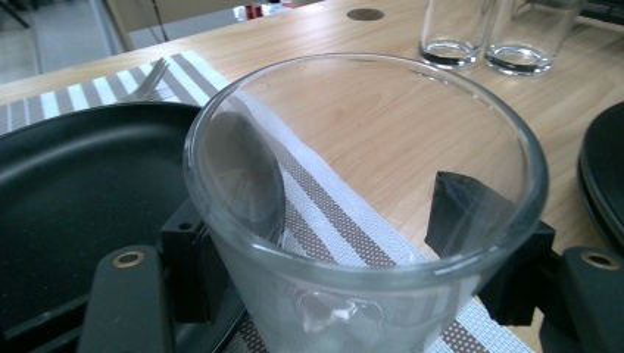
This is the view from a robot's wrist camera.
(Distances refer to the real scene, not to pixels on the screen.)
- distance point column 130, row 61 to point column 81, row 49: 2.20 metres
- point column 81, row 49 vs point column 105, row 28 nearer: point column 105, row 28
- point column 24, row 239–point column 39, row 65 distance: 2.32 metres
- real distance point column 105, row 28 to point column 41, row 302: 1.50 metres
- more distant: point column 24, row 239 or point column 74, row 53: point column 74, row 53
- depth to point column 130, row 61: 0.34 metres
